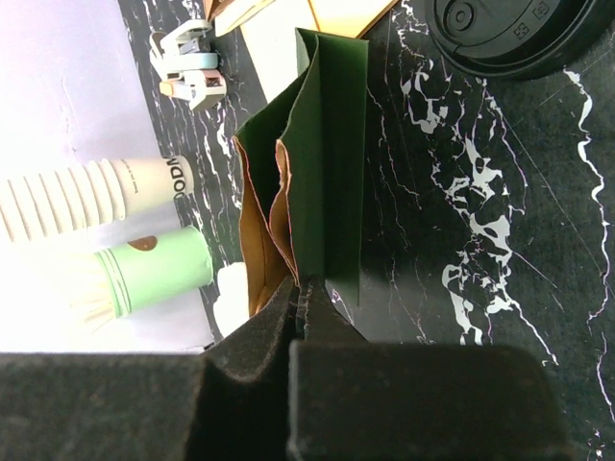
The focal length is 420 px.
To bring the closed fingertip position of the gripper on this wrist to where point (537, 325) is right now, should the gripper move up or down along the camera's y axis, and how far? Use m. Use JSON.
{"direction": "down", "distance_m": 0.039}

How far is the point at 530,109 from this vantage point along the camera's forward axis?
219 millimetres

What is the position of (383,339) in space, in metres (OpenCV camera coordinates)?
(0.070, 0.099, 0.376)

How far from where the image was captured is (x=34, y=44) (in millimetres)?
660

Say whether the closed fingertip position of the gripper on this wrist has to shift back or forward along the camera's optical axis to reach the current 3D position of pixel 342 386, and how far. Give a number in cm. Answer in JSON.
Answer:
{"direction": "back", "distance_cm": 11.8}

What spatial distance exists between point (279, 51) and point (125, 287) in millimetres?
411

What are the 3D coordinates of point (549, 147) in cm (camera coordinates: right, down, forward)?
(12.9, -4.4, 21.7)

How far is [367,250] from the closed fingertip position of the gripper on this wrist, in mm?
217

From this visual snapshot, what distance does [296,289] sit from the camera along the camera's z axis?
127mm

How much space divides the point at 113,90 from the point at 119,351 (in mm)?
453

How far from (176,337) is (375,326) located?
53.1 centimetres

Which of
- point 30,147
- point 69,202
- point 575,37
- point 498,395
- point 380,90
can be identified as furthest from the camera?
point 30,147

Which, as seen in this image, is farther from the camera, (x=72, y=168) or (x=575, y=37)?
(x=72, y=168)

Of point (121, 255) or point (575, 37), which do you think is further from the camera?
point (121, 255)

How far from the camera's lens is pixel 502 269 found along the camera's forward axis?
25.9 centimetres

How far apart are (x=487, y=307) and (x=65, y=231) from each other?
52.4cm

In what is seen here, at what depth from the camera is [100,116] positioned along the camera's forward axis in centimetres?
71.3

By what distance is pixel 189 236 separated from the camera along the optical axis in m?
0.677

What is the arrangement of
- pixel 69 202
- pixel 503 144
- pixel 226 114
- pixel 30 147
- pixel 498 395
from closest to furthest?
pixel 498 395 → pixel 503 144 → pixel 226 114 → pixel 69 202 → pixel 30 147

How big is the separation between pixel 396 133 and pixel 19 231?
0.471 meters

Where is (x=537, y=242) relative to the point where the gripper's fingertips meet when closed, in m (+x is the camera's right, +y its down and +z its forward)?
(0.136, -0.012, 0.086)

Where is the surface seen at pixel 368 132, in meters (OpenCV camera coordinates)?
(0.047, -0.076, 0.322)

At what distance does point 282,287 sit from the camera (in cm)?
13.0

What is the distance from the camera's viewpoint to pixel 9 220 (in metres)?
0.505

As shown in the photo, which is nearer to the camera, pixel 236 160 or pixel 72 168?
pixel 236 160

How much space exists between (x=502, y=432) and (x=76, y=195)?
1.983 feet

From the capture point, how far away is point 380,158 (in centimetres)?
32.0
